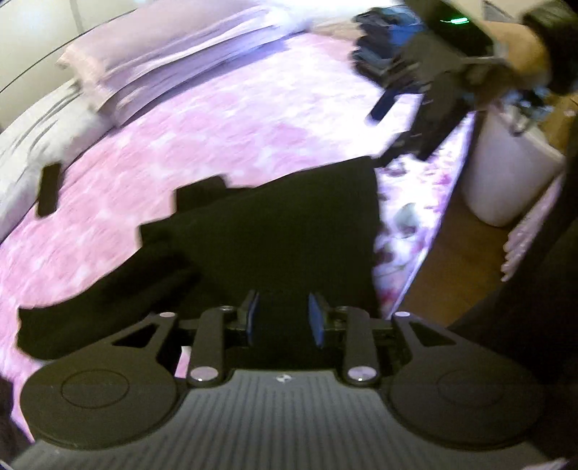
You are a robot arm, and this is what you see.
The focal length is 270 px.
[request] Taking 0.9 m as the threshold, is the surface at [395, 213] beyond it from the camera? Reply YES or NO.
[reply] NO
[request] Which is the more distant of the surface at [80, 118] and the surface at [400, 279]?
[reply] the surface at [80, 118]
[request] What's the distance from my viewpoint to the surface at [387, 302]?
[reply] 0.352 m
